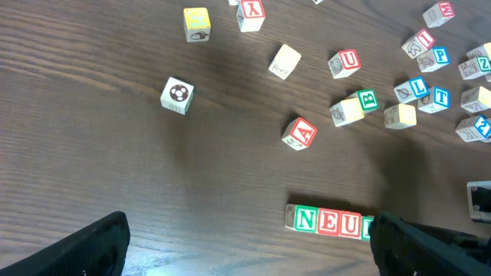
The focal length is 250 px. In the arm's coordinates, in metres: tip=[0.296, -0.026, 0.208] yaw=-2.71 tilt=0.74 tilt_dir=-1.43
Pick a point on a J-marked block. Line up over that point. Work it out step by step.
J-marked block: pixel (347, 110)
Spot straight below the gripper: (200, 208)
Gap right in the picture ≈ 0.188 m
Gap up in the picture ≈ 0.130 m
Picture right, in the arm's axes = (cos(yaw), sin(yaw)) = (cos(-2.71), sin(-2.71)) = (-0.908, -0.418)
Picture up, in the arm's axes = (-sin(yaw), cos(yaw)) = (0.418, -0.908)
Move = gap right × picture right + gap up × picture up = 0.188 × (-0.908, -0.418) + 0.130 × (0.418, -0.908) = (-0.116, -0.197) m
Target = tip + move = (0.296, -0.026) + (-0.116, -0.197) = (0.180, -0.223) m
Length of the move = √((-0.116)² + (-0.197)²) = 0.229 m
Lined up before the move (within 0.02 m)? 0.229 ≥ 0.02, so no
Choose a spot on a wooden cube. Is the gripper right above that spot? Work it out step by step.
Wooden cube: pixel (400, 114)
Spot straight below the gripper: (200, 208)
Gap right in the picture ≈ 0.277 m
Gap up in the picture ≈ 0.133 m
Picture right, in the arm's axes = (cos(yaw), sin(yaw)) = (cos(-2.71), sin(-2.71)) = (-0.908, -0.418)
Picture up, in the arm's axes = (-sin(yaw), cos(yaw)) = (0.418, -0.908)
Move = gap right × picture right + gap up × picture up = 0.277 × (-0.908, -0.418) + 0.133 × (0.418, -0.908) = (-0.196, -0.237) m
Target = tip + move = (0.296, -0.026) + (-0.196, -0.237) = (0.100, -0.263) m
Length of the move = √((-0.196)² + (-0.237)²) = 0.308 m
Lined up (within 0.02 m)? 0.308 ≥ 0.02, so no
